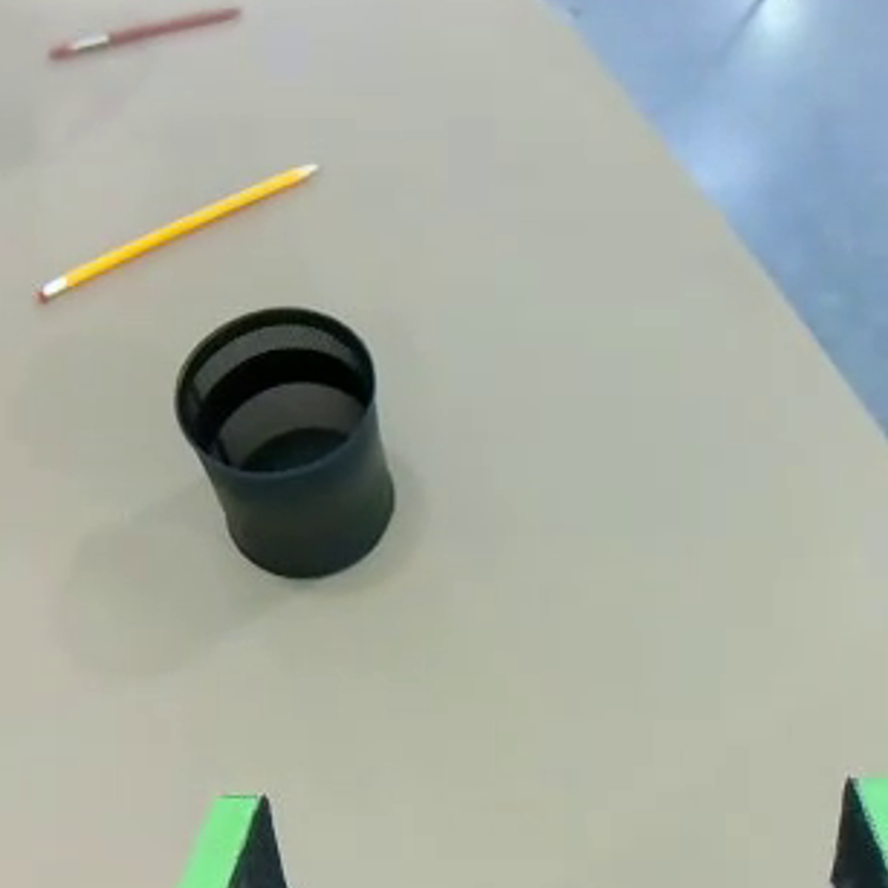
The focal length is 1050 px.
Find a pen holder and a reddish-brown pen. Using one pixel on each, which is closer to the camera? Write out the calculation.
Pen holder: at (273, 394), depth ≈ 47.3 cm
Reddish-brown pen: at (224, 13), depth ≈ 67.3 cm
Comparison: 47.3 < 67.3
Answer: pen holder
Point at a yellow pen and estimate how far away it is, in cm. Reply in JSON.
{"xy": [247, 198], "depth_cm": 58.4}
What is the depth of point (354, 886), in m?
0.422
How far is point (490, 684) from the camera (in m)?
0.466
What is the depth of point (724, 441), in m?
0.529
